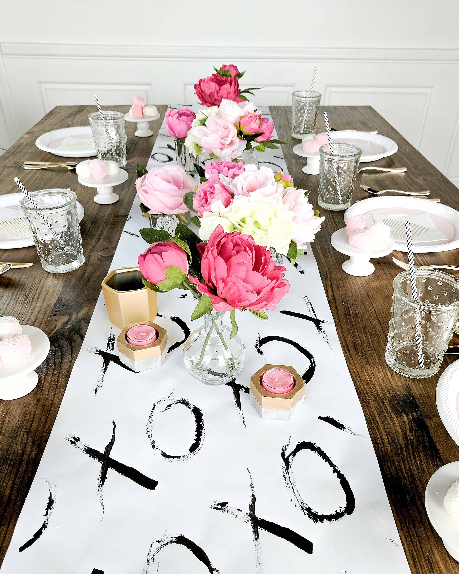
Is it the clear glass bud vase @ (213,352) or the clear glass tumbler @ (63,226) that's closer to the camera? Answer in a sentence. That would be the clear glass bud vase.
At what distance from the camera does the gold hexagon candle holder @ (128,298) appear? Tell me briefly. Maybe 86.1 cm.
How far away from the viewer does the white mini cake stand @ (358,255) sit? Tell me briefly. About 98.5 cm from the camera.
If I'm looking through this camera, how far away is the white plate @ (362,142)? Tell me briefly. 153.6 cm, roughly.
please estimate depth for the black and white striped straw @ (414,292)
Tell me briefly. Looks like 81.6 cm.
